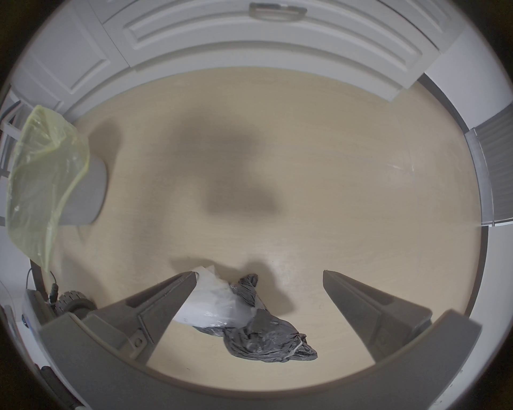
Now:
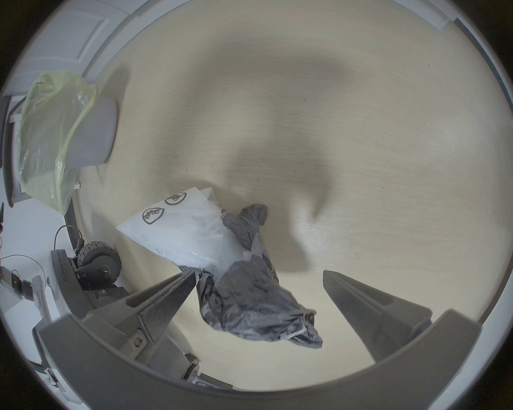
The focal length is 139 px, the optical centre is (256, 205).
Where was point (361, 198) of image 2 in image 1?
[319, 259]
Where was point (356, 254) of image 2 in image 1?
[322, 293]
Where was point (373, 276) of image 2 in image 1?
hidden
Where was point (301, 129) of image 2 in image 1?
[278, 221]
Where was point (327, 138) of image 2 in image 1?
[294, 226]
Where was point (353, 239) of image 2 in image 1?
[318, 285]
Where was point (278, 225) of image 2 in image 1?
[267, 284]
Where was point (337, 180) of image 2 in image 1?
[303, 251]
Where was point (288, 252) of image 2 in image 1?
[277, 302]
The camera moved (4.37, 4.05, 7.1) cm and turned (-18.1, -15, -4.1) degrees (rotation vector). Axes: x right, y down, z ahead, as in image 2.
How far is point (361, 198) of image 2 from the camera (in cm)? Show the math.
In image 1: (319, 259)
Lens distortion: too large to triangulate
Depth: about 12.3 cm
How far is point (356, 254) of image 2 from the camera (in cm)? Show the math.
In image 1: (322, 293)
Lens distortion: too large to triangulate
Depth: about 13.5 cm
